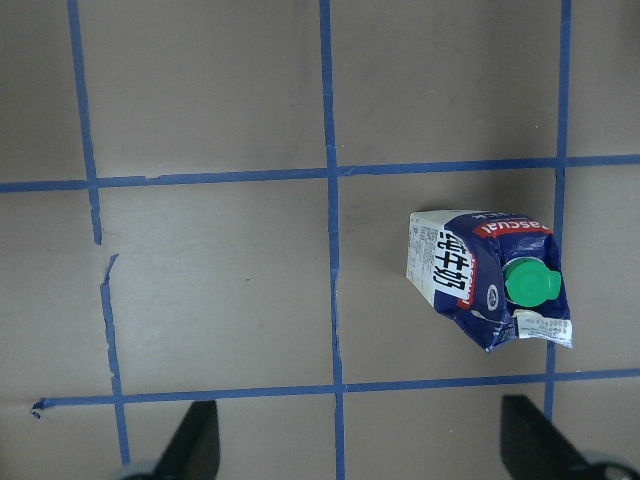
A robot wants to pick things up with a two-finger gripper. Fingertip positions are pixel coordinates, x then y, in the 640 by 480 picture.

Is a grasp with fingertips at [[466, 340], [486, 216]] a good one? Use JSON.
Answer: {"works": true}

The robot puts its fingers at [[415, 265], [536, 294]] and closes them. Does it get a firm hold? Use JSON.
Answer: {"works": false, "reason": "finger_hits_object"}

